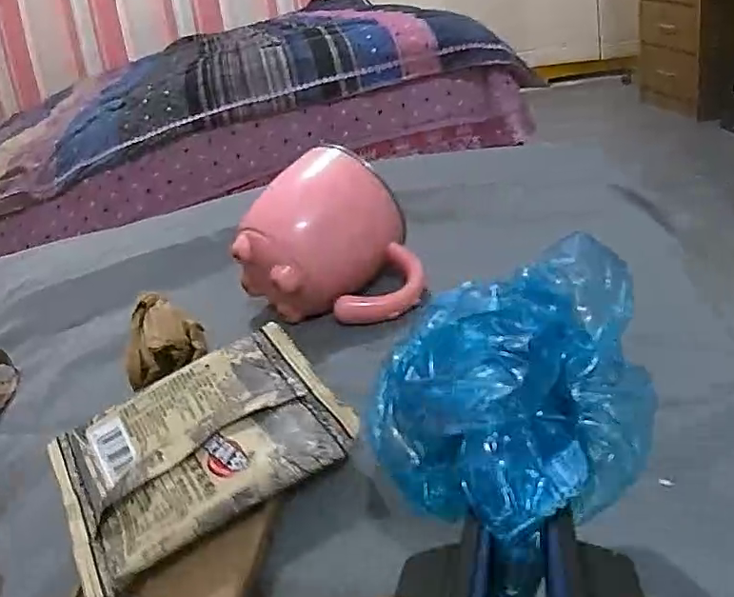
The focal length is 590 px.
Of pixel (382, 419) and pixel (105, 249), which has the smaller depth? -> pixel (382, 419)
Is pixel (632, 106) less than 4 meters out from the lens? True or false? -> true
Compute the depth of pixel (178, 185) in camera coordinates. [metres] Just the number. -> 1.158
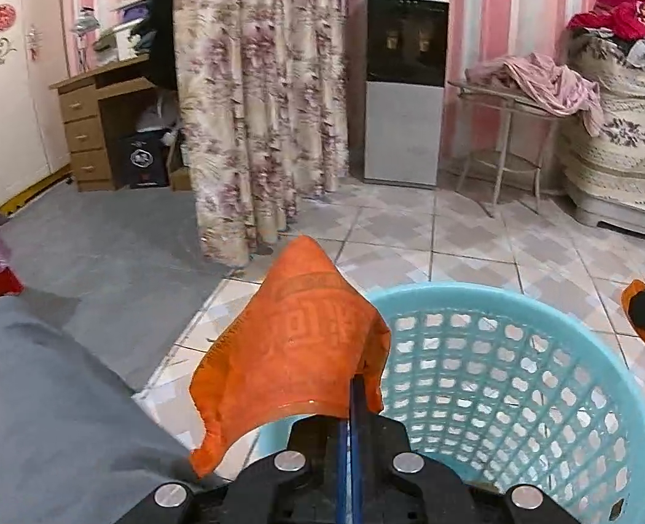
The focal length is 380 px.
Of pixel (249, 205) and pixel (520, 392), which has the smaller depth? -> pixel (520, 392)
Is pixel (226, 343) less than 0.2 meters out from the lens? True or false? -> true
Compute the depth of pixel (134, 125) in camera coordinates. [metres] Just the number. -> 1.947
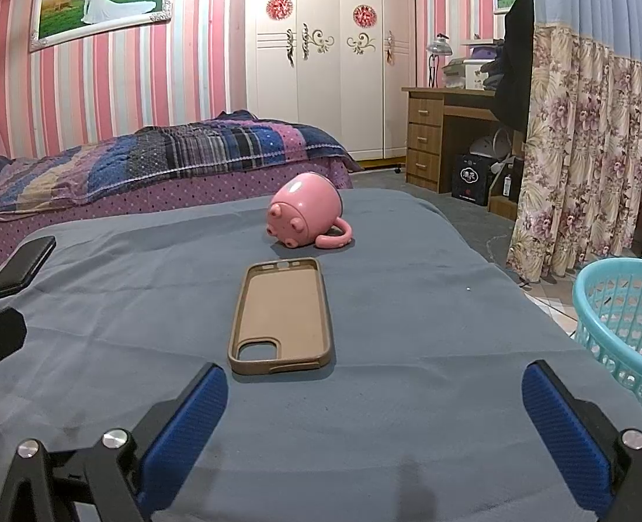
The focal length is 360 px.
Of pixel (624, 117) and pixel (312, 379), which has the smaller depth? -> pixel (312, 379)
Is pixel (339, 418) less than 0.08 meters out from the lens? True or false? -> false
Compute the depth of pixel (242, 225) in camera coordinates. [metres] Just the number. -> 0.482
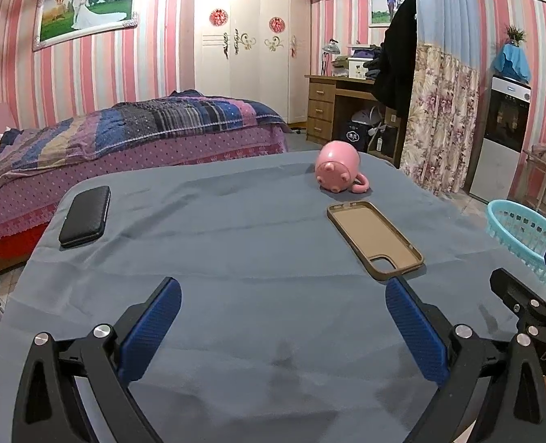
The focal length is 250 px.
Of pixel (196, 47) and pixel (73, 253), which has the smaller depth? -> pixel (73, 253)
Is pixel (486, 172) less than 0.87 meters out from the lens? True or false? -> false
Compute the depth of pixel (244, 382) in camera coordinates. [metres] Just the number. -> 0.160
